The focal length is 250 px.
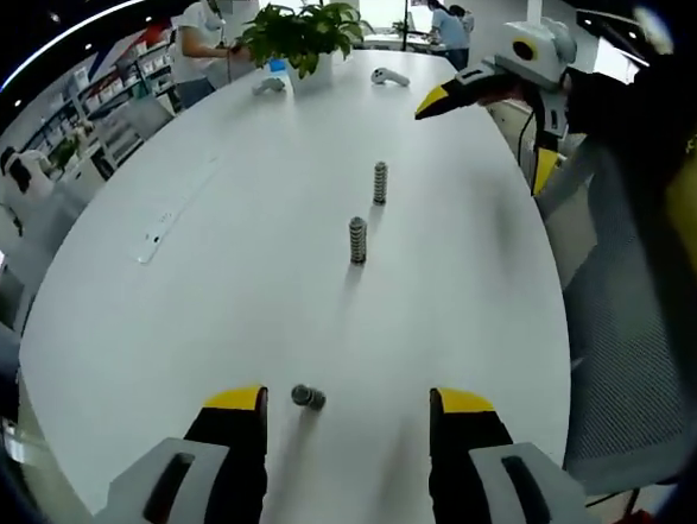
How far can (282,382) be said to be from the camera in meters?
0.20

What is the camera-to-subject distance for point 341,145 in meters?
0.42

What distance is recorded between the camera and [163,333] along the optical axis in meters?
0.23

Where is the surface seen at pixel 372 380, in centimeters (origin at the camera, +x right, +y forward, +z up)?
(2.0, 19.6, -10.1)

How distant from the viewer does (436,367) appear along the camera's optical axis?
0.20 metres

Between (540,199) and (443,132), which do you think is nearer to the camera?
(540,199)

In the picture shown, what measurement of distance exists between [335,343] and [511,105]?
148.9cm

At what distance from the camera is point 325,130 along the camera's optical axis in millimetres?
463

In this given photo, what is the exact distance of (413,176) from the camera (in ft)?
1.16

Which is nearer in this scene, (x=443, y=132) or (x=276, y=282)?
(x=276, y=282)

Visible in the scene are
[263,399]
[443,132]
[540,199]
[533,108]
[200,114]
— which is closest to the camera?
[263,399]

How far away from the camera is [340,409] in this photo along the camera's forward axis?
0.601ft

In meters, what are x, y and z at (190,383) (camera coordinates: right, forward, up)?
(-0.161, 0.196, -0.120)

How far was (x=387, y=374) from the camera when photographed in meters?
0.20

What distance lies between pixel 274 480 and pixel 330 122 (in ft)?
1.93

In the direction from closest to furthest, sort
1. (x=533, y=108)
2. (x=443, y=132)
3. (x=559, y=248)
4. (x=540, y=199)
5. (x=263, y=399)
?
(x=263, y=399) → (x=533, y=108) → (x=559, y=248) → (x=540, y=199) → (x=443, y=132)

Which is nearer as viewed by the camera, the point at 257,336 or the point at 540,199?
the point at 257,336

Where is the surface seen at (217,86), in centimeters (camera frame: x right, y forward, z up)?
(-70.0, 97.0, 95.4)

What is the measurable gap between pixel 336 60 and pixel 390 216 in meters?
1.30

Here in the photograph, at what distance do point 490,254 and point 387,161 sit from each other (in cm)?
21.9

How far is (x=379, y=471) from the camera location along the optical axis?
149mm

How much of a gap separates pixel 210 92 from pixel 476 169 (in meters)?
1.38

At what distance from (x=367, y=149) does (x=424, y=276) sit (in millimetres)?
263
